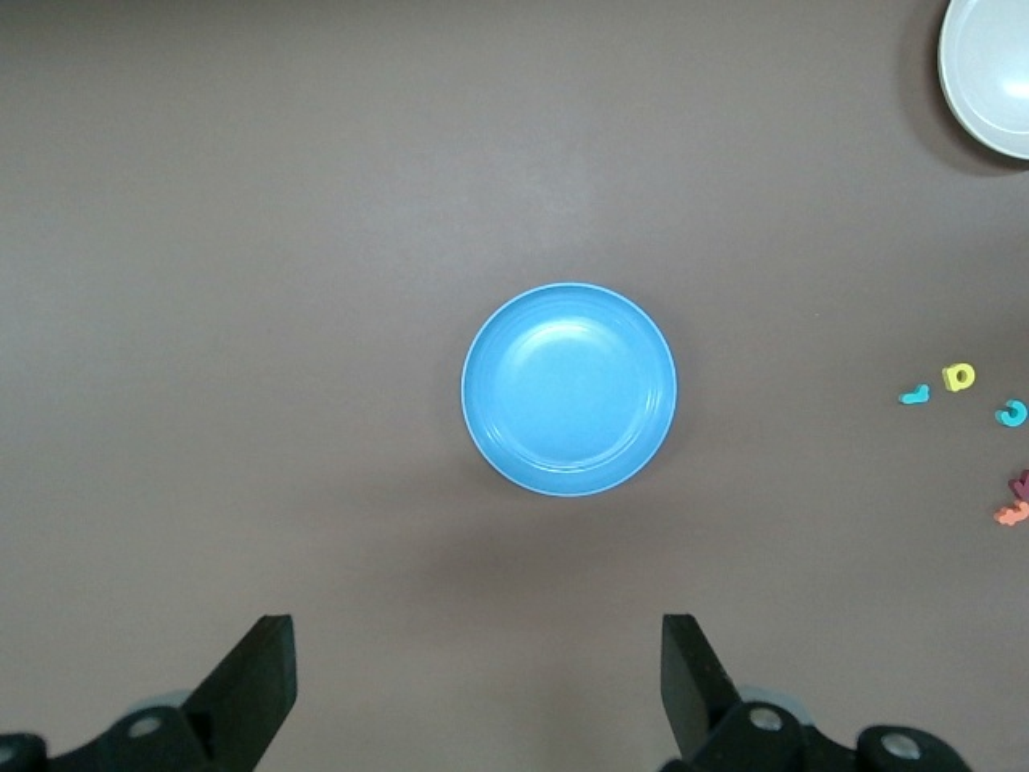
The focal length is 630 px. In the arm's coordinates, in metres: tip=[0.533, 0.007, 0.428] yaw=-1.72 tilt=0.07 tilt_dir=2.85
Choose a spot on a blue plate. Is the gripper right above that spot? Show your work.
Blue plate: at (569, 369)
Spot straight below the gripper: (513, 389)
Gap right in the picture ≈ 0.054 m
Gap up in the picture ≈ 0.019 m
Picture right, in the arm's axes = (cos(yaw), sin(yaw)) = (cos(-1.72), sin(-1.72)) = (-0.149, -0.989)
Picture up, in the arm's axes = (-sin(yaw), cos(yaw)) = (0.989, -0.149)
Move = gap right × picture right + gap up × picture up = 0.054 × (-0.149, -0.989) + 0.019 × (0.989, -0.149) = (0.011, -0.056) m
New position = tip + move = (0.533, 0.007) + (0.011, -0.056) = (0.544, -0.049) m
Length of the move = √(0.011² + (-0.056)²) = 0.057 m
Lined up (within 0.02 m)? 0.057 ≥ 0.02, so no
